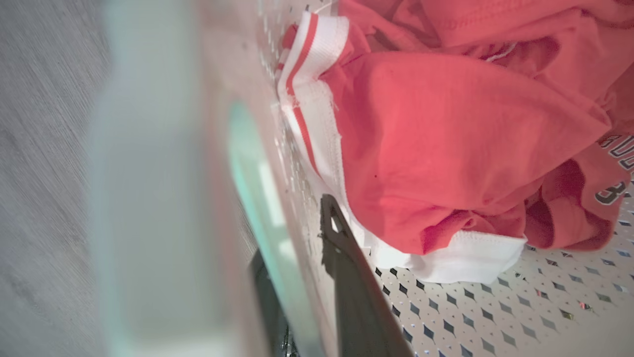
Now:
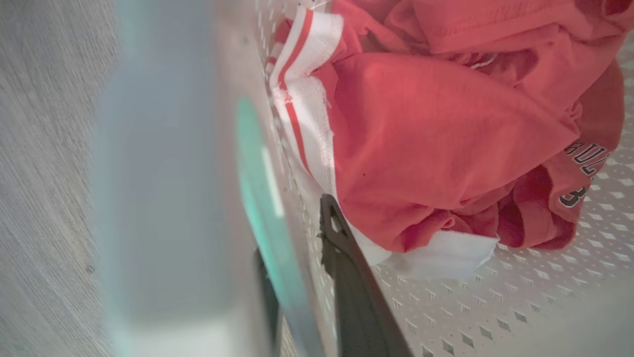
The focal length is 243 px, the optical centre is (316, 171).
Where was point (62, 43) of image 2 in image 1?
out of view
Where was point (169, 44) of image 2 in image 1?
out of view
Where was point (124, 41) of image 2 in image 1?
out of view
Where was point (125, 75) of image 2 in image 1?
out of view
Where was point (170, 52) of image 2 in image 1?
out of view
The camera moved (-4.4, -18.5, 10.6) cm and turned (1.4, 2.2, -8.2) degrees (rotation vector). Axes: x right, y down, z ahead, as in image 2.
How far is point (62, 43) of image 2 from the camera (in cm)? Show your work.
Same point in image 1: out of view, so can't triangulate
Depth by eye ≈ 18.3 cm
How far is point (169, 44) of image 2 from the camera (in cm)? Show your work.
Same point in image 1: out of view, so can't triangulate
Depth by eye ≈ 19.2 cm
